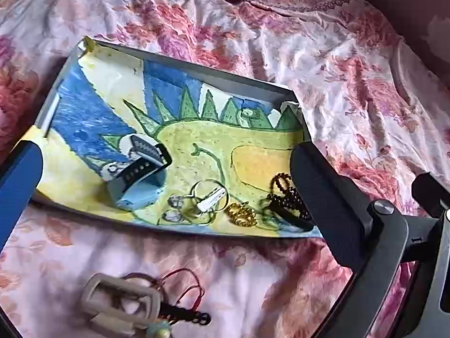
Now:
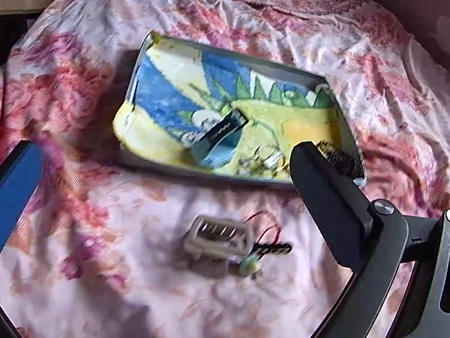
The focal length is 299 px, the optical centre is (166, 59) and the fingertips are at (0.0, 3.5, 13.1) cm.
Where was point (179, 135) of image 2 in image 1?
[99, 165]
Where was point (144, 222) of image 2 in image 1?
[44, 268]
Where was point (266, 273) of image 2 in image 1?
out of view
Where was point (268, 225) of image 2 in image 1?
[191, 283]
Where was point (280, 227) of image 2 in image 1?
[206, 286]
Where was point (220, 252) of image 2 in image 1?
[118, 319]
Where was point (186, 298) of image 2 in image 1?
out of view
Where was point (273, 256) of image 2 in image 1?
[190, 323]
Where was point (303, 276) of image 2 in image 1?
out of view
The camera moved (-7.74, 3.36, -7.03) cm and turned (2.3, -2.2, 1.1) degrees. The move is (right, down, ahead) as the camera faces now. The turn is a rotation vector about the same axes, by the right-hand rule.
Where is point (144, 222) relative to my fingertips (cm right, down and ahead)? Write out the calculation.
Same point in image 1: (44, 268)
Lens distortion: too large to triangulate
Depth by eye ≈ 27.2 cm
Right of the camera ≈ -2.2 cm
Down from the camera ≈ 16.6 cm
Offset = (right, down, depth) − fingertips = (-2.2, 16.6, 27.2) − (0.0, 3.5, 13.1) = (-2.2, 13.1, 14.1) cm
Between the fingers? no
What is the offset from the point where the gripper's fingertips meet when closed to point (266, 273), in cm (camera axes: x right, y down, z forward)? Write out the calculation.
Same point in image 1: out of view, so can't triangulate
Depth by eye ≈ 23.2 cm
Right of the camera ≈ 10.2 cm
Down from the camera ≈ 21.6 cm
Offset = (right, down, depth) − fingertips = (10.2, 21.6, 23.2) − (0.0, 3.5, 13.1) = (10.2, 18.1, 10.1) cm
Between the fingers? no
